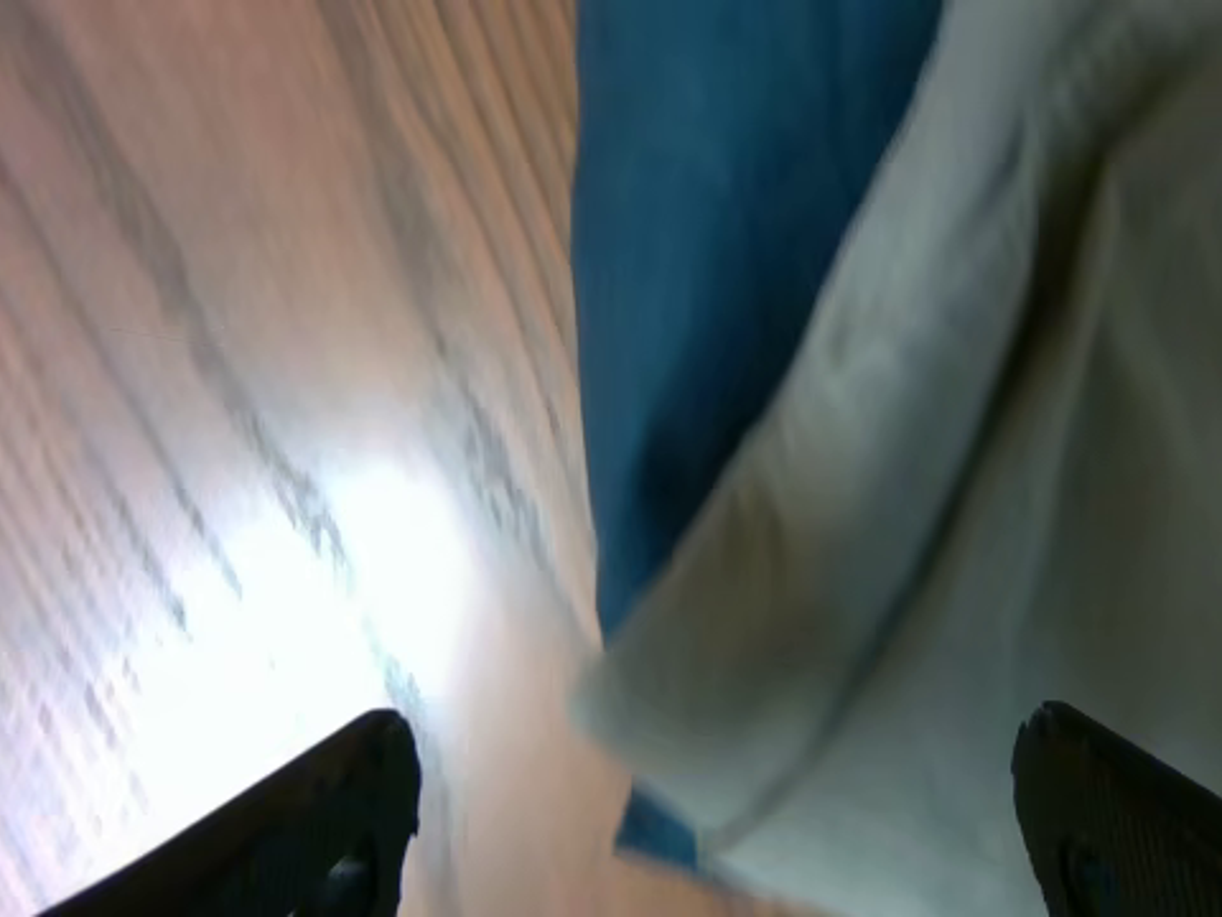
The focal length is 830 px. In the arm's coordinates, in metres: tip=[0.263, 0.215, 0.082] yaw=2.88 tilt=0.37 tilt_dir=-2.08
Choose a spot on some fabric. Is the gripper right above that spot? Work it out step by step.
Fabric: pixel (744, 90)
Going straight down, the gripper lands at: (676, 569)
Offset right in the image: about 0.011 m
Offset up in the image: about 0.092 m
Image right, in the arm's axes = (cos(yaw), sin(yaw)) = (cos(2.88), sin(2.88)) = (-0.966, 0.259)
Image up, in the arm's axes = (-sin(yaw), cos(yaw)) = (-0.259, -0.966)
Move = offset right * image right + offset up * image up = 0.011 * (-0.966, 0.259) + 0.092 * (-0.259, -0.966) = (-0.034, -0.086) m
Goal = tip + move = (0.263, 0.215) + (-0.034, -0.086) = (0.229, 0.129) m
Distance to move = sqrt((-0.034)^2 + (-0.086)^2) = 0.092 m
Lined up (within 0.02 m)? 0.092 >= 0.02, so no
